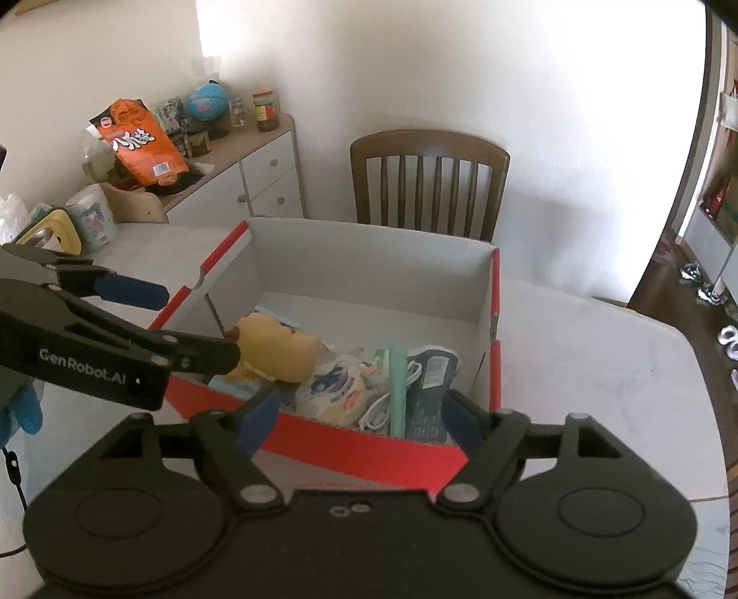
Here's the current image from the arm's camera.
Operator: Camera-to-point (396,73) range in m? No need to be exact. Just the number.
Robot: 0.80
Operator: If you measured from the camera, would point (190,329) or point (616,151) be closer?
Robot: point (190,329)
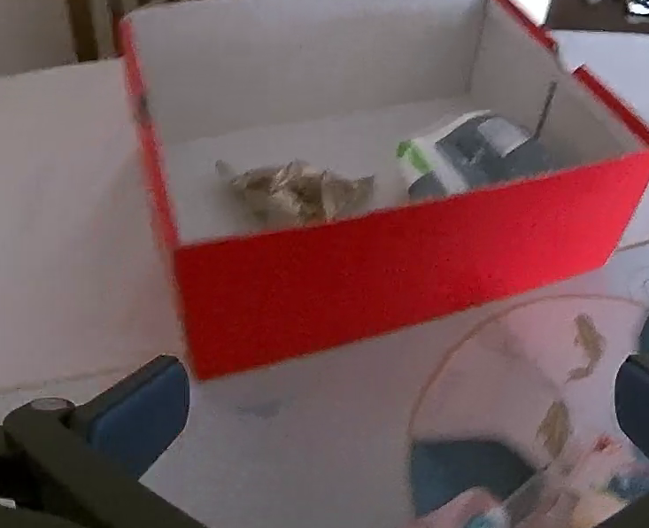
Operator: Camera-to-point (115,1) range in m? No need to be exact. Just the number.
Robot: 1.02
Operator: If you measured from the camera, would point (413,415) or point (311,149) be closer?
Robot: point (413,415)
